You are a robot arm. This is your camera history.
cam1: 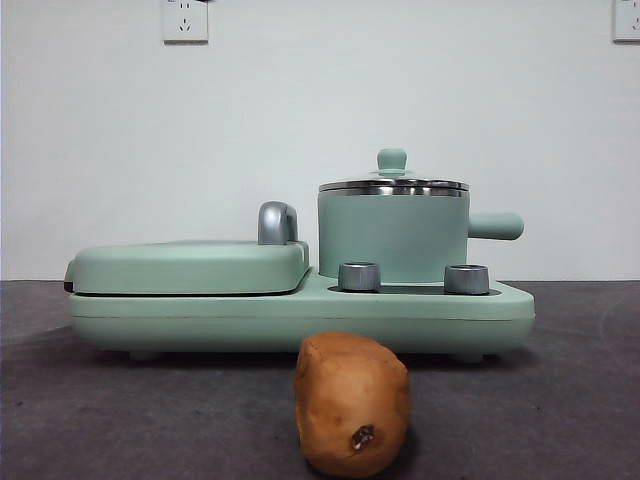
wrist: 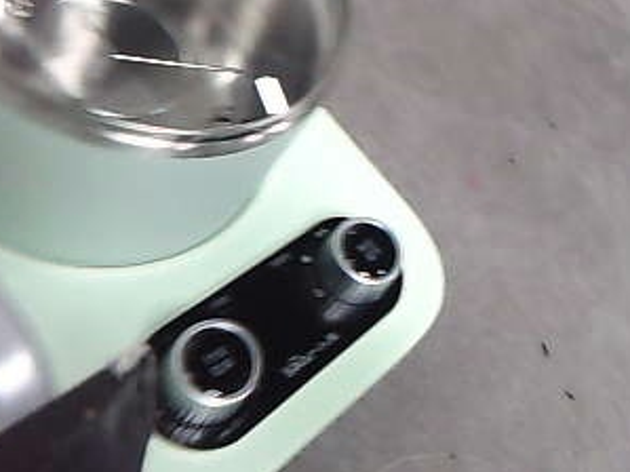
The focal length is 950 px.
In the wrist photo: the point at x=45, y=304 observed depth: 36.9 centimeters
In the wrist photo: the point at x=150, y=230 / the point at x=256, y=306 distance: 5.7 centimeters
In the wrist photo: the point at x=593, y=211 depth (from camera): 58.5 centimeters
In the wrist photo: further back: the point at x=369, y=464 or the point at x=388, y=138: the point at x=388, y=138
